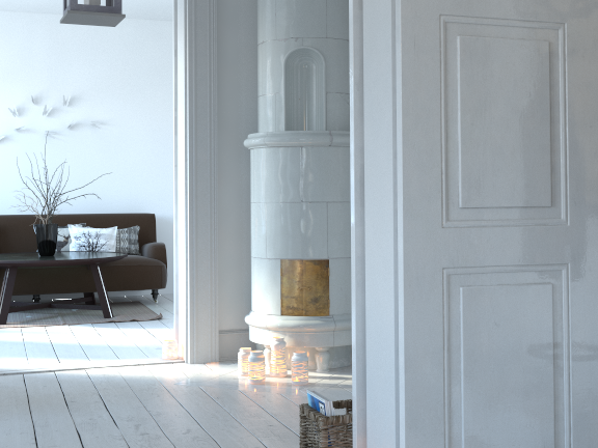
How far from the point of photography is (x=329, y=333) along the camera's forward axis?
5.12 metres

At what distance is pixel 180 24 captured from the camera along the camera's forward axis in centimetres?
558

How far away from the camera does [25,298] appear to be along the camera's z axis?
29.8ft

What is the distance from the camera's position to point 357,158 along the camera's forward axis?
9.46ft

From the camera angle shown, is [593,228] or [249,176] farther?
[249,176]

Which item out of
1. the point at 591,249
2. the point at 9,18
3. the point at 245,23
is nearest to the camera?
the point at 591,249

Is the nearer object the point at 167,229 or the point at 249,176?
the point at 249,176

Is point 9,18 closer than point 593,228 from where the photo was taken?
No

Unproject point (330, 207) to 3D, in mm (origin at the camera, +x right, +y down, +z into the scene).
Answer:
(177, -91, 5121)

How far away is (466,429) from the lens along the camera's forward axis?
8.61ft

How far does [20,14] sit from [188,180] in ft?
14.6

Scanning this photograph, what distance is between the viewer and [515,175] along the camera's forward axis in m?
2.65

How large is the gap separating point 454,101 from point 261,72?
9.39 feet

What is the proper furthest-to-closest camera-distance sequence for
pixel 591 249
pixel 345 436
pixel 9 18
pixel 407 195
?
pixel 9 18 > pixel 345 436 > pixel 591 249 > pixel 407 195

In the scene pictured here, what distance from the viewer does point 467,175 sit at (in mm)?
2606

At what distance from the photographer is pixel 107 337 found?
21.6ft

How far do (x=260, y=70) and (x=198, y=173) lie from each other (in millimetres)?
715

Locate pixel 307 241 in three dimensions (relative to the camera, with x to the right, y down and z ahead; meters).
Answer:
(0.05, 0.09, 5.11)

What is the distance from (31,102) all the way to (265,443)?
6229 mm

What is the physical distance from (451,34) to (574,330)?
95cm

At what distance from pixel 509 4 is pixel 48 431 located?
8.51 ft

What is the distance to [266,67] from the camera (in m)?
5.27

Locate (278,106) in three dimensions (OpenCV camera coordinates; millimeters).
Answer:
(-115, -670, 5206)
